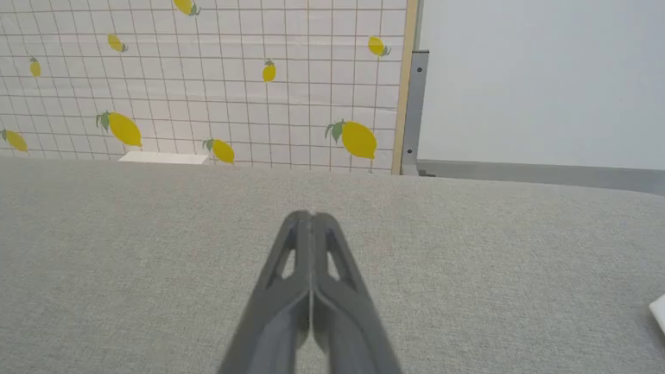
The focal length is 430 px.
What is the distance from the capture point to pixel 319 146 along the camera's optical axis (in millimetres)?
996

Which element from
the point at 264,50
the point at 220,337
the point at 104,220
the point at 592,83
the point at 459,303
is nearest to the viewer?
the point at 220,337

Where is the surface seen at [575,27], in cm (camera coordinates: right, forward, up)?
(54.9, 100.0, 36.1)

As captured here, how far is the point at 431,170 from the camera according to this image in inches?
47.39

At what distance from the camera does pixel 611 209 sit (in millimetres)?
439

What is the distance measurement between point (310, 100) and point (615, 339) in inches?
29.85

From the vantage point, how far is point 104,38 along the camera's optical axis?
0.916 metres

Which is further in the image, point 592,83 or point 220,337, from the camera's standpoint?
point 592,83

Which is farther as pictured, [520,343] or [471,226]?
[471,226]

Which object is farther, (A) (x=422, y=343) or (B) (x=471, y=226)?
(B) (x=471, y=226)

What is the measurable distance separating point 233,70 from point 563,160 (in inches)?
34.16

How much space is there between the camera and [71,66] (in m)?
0.954

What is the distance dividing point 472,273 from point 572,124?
0.944 metres

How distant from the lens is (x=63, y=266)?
318mm

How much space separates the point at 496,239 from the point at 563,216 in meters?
0.092

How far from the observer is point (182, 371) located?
0.245 metres

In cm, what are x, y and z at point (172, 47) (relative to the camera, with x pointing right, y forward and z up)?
(-35.2, 91.3, 30.9)

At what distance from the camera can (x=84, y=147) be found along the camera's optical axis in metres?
1.060

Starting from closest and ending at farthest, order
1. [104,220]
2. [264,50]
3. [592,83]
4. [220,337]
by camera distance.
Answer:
[220,337], [104,220], [264,50], [592,83]

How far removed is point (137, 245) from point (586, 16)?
3.489 ft

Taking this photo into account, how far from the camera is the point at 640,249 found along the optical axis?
0.376 meters

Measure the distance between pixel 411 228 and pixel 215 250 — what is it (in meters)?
0.170

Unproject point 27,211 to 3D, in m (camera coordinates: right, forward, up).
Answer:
(-0.298, 0.390, -0.024)
